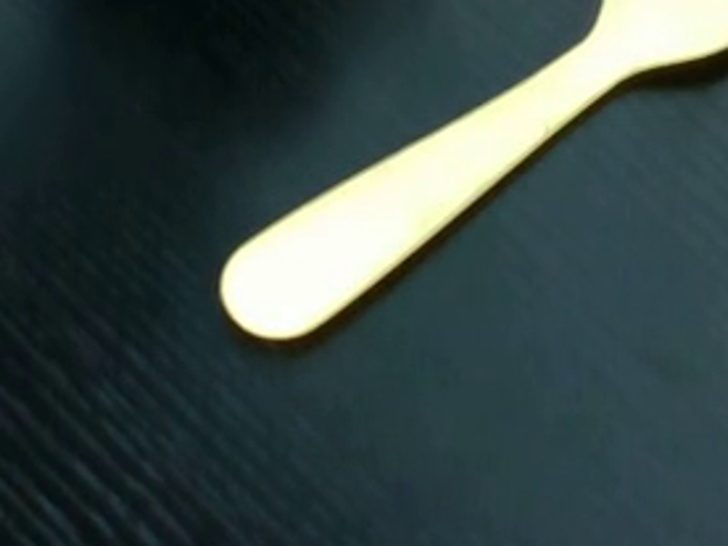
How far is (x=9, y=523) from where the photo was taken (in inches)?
11.41

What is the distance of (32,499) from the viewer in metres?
0.29

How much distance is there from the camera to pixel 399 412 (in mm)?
307

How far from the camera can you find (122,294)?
0.31m

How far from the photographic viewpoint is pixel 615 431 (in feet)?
1.01

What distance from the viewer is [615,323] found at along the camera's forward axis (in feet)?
1.05

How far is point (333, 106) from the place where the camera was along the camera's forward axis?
34.1 centimetres

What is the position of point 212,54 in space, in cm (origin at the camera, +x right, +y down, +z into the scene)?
(-3.3, -4.8, 34.5)

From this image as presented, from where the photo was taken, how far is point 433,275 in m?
0.32

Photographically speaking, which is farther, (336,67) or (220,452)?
(336,67)

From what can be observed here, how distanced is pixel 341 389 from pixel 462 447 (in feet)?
0.08

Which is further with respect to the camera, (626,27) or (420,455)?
(626,27)

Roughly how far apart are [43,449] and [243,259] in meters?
0.05

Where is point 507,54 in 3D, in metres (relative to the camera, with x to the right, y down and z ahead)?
(0.032, -0.049, 0.352)

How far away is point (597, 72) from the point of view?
34.7 centimetres

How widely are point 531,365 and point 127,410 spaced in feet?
0.26

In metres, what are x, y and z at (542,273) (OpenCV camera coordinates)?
(0.036, 0.000, 0.325)

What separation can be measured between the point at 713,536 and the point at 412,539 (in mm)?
56

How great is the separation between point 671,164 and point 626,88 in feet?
0.07

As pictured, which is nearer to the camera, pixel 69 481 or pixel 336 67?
pixel 69 481
